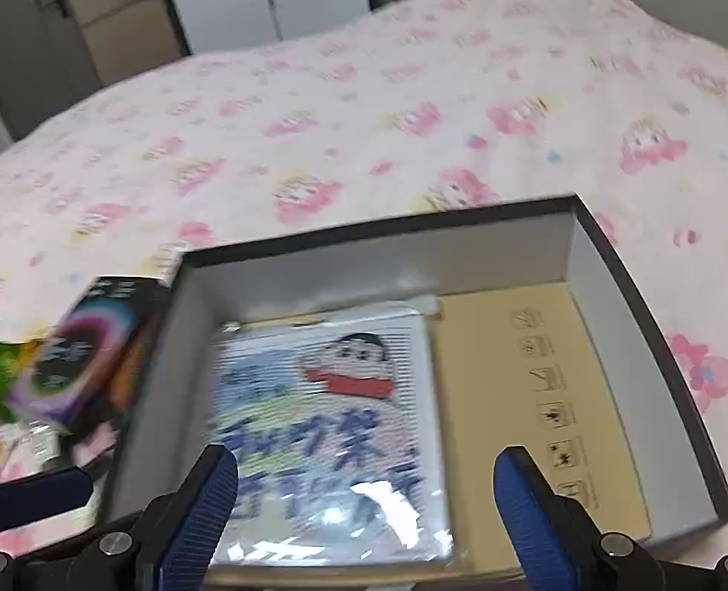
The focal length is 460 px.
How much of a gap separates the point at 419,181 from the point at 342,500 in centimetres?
37.1

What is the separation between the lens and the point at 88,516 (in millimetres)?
295

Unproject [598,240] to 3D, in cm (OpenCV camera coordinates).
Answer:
(16.2, -4.0, 28.7)

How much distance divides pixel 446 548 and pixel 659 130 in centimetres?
49.2

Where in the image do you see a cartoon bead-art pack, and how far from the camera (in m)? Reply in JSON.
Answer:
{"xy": [324, 418], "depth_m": 0.290}

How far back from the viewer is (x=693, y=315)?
0.28 metres

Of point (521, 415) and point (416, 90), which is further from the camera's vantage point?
point (416, 90)

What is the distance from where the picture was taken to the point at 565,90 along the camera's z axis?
1.782 feet

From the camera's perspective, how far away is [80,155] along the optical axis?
0.82 m

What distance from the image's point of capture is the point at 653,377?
0.22 metres

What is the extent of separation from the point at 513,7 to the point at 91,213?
0.93 m

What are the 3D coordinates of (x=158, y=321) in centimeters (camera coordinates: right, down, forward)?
(-14.1, 1.6, 29.4)

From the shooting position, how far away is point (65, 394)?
1.123ft

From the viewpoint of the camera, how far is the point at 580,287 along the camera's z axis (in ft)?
1.06

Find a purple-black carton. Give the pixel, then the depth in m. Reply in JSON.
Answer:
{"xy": [79, 359], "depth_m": 0.375}

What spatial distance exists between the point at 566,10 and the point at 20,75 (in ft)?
9.52

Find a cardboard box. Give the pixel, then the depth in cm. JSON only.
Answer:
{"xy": [116, 9], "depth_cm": 154.7}

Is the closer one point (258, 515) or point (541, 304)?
point (258, 515)

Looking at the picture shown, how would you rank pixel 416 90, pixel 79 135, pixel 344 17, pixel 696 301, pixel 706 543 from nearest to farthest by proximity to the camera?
pixel 706 543, pixel 696 301, pixel 416 90, pixel 79 135, pixel 344 17

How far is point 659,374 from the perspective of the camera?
0.704ft

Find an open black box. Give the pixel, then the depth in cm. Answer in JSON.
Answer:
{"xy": [652, 336], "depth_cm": 22.7}
